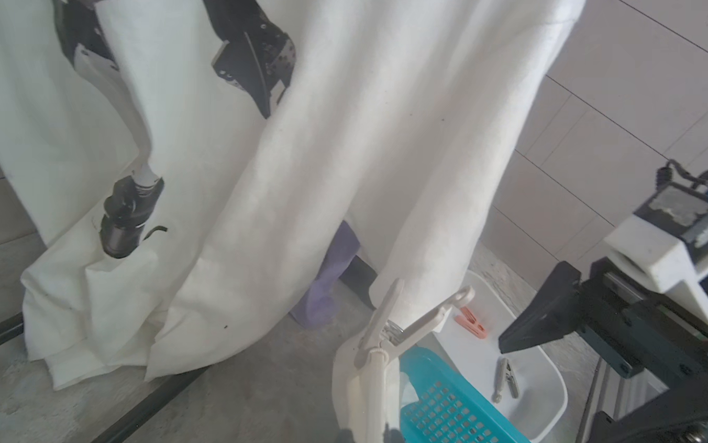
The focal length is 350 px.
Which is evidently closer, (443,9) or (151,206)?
(443,9)

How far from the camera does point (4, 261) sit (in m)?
0.427

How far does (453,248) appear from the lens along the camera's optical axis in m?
0.220

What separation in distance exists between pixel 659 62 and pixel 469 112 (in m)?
0.573

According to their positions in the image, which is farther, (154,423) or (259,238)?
(154,423)

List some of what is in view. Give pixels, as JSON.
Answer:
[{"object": "grey clothespin", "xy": [420, 328]}]

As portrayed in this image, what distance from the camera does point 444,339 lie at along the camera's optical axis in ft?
1.816

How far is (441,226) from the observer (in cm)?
21.6

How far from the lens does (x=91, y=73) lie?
0.819 feet

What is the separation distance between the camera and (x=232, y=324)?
356 millimetres

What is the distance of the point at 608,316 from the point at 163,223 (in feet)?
1.268

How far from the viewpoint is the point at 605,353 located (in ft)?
0.840

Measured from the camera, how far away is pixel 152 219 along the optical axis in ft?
1.086

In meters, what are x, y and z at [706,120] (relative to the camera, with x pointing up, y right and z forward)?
(0.147, 0.552, 0.530)

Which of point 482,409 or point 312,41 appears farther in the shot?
point 482,409

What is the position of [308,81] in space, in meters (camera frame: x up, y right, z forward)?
(0.080, -0.028, 0.223)

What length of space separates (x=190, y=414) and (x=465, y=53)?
0.417 metres

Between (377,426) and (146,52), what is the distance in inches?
9.50
